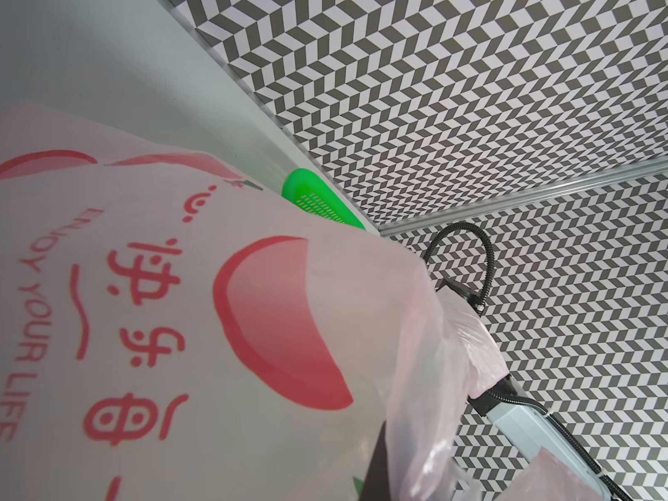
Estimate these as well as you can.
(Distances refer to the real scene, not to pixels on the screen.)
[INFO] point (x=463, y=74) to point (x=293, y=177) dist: 34.3 centimetres
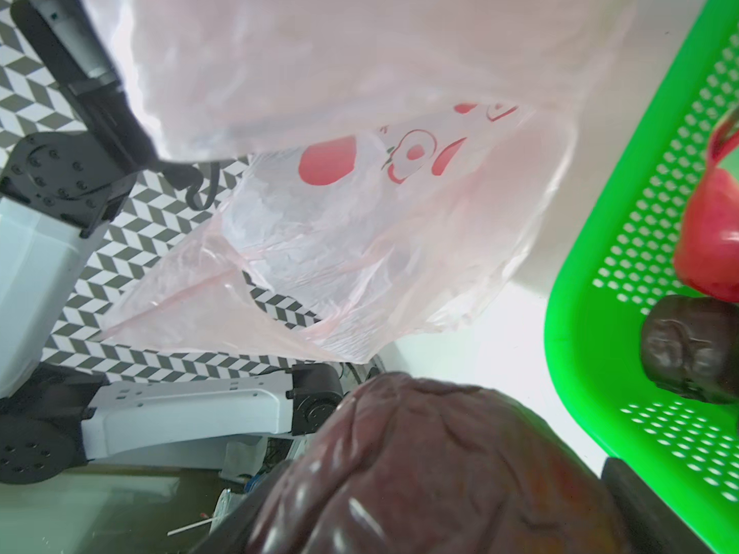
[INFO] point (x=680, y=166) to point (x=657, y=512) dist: 19.1 centimetres
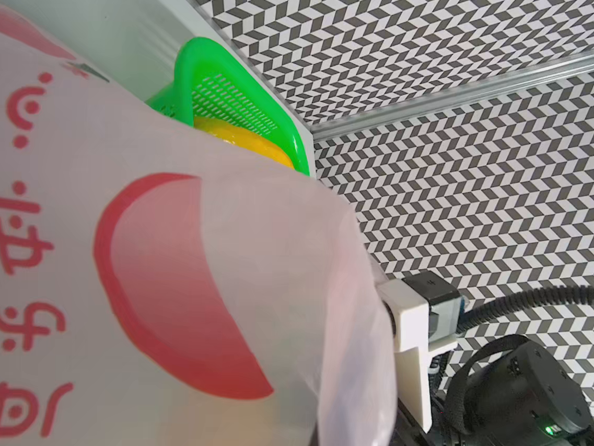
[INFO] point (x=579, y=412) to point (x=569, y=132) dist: 68.6 centimetres
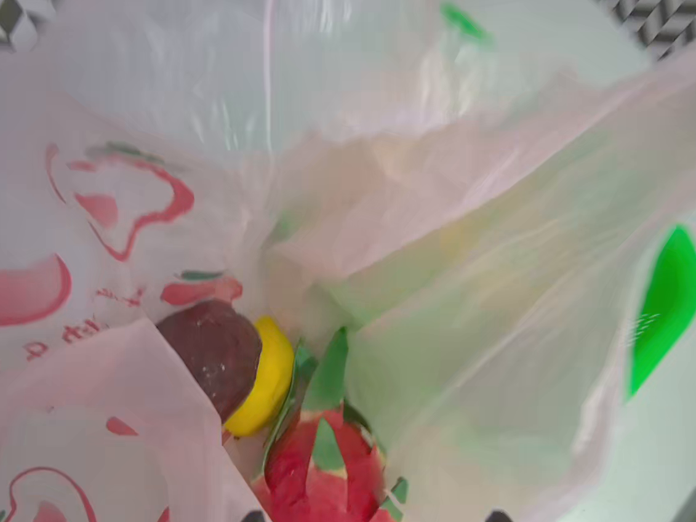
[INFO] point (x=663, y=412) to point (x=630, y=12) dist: 52.9 centimetres
